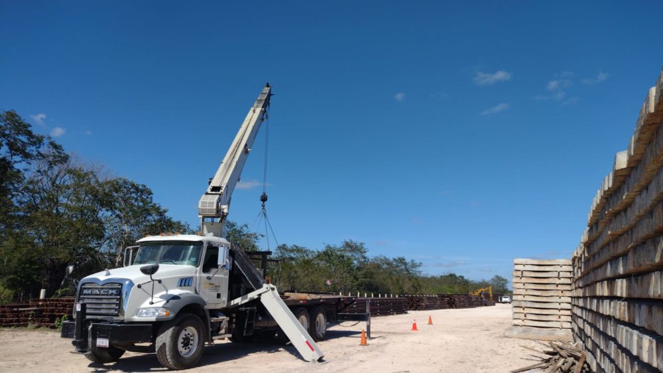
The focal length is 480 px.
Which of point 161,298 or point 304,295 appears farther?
point 304,295

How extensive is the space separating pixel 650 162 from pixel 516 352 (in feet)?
35.6

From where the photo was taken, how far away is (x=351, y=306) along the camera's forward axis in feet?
70.2

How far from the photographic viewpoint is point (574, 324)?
14.1 metres

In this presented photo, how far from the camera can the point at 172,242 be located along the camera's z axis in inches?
451

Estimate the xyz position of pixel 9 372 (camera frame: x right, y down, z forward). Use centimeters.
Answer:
(-626, 360, 938)

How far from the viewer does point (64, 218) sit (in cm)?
2634

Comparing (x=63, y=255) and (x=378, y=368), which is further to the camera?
(x=63, y=255)

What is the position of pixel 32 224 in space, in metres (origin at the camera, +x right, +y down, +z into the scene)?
(-16.28, 2.08, 26.30)

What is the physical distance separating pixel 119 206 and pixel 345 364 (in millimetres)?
22263

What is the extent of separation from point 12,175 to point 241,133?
21288 mm

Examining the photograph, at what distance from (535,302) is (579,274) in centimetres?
487

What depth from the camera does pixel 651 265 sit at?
3.84 meters

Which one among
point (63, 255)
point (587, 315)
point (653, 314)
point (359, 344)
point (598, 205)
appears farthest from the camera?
point (63, 255)

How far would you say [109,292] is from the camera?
9.76 metres

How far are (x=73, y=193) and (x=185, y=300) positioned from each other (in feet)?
68.5

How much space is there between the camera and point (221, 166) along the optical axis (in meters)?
14.5

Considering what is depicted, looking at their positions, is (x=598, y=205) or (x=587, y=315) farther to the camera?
(x=587, y=315)

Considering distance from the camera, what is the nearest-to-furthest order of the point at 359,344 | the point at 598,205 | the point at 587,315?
the point at 598,205 → the point at 587,315 → the point at 359,344

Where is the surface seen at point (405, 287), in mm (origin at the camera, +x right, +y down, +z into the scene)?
(9749, 13247, 63625)

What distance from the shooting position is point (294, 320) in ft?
39.5

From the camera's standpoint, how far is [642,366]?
4277mm

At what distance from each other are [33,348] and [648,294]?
13740 millimetres
